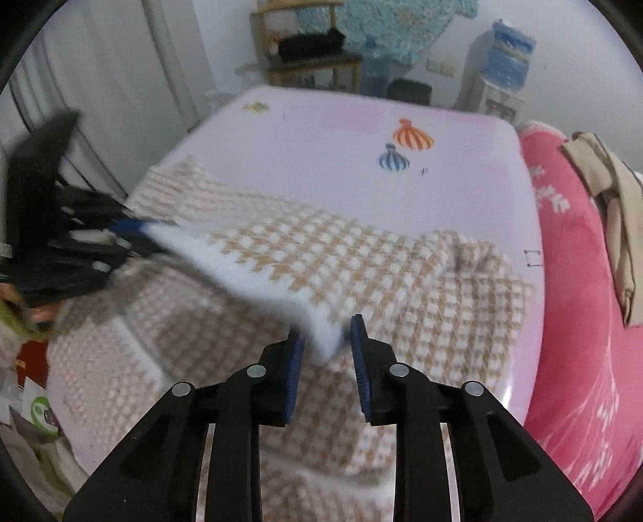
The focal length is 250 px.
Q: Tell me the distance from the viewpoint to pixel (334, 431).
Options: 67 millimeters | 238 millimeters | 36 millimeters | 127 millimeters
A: 127 millimeters
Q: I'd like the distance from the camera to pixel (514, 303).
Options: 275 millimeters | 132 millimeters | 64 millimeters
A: 132 millimeters
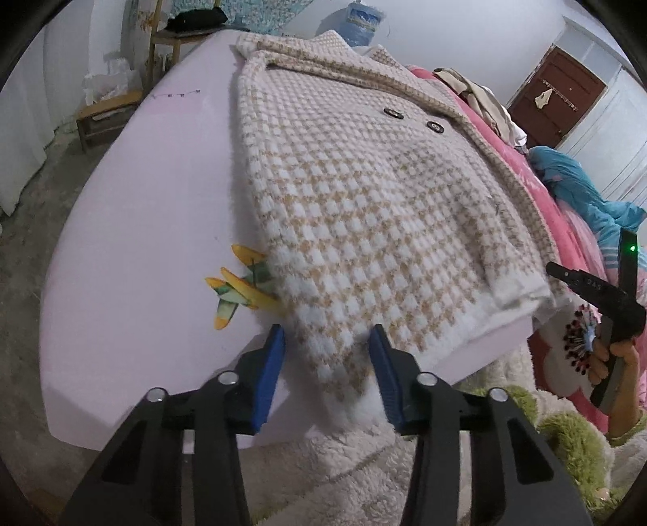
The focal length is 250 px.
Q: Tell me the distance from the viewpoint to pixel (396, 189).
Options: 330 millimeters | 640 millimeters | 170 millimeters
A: 170 millimeters
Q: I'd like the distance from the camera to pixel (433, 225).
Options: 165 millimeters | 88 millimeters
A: 165 millimeters
